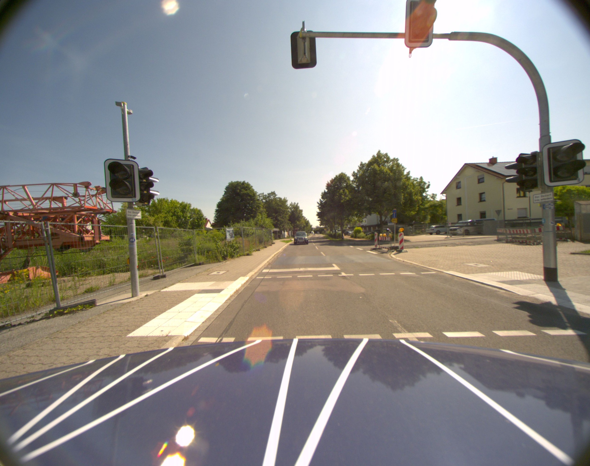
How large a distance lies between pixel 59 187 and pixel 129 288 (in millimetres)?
4715

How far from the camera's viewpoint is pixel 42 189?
775cm

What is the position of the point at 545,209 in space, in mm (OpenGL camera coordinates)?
(21203, 2207, -17616)

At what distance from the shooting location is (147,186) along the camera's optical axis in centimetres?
537

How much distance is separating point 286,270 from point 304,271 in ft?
2.52

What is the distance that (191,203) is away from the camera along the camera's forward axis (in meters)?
61.8

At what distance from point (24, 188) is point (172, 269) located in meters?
5.83

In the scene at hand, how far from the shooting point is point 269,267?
10.1m

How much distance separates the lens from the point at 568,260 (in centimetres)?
808

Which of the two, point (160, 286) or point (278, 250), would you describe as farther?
point (278, 250)

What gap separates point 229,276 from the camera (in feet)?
26.0

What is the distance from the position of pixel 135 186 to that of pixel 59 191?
571cm

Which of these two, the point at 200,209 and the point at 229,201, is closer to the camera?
the point at 229,201

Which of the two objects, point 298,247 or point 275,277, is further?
point 298,247

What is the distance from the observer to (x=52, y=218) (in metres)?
8.68

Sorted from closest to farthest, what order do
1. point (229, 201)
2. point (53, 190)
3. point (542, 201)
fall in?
1. point (53, 190)
2. point (542, 201)
3. point (229, 201)

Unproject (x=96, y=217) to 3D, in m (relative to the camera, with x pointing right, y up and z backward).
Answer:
(-8.29, 0.74, -8.60)

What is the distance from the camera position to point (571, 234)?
13.1 m

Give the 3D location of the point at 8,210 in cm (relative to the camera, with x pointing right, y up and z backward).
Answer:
(-1182, 101, -852)

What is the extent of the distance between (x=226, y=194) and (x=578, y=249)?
5292cm

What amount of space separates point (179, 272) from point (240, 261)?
3.14 meters

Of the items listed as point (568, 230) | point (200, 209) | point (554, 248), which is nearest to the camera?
point (554, 248)

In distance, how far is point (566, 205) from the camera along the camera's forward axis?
15.9 meters
